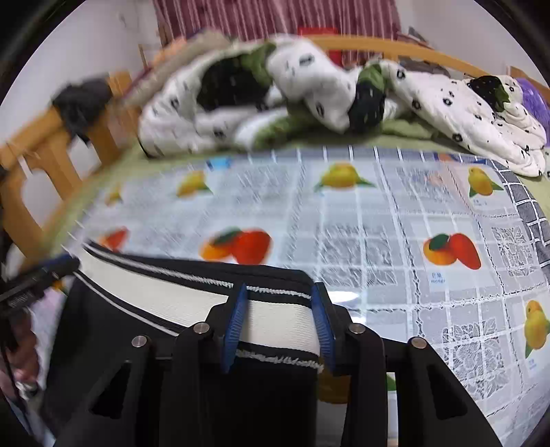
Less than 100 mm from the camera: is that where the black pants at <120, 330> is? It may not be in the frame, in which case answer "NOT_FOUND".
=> no
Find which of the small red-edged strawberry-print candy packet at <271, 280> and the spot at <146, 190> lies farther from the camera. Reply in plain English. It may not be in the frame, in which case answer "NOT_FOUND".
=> NOT_FOUND
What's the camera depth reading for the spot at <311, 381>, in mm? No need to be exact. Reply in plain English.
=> The spot at <311, 381> sits 92 mm from the camera.
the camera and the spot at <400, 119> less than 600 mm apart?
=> yes
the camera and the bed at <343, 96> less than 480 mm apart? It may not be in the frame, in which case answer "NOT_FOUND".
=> yes
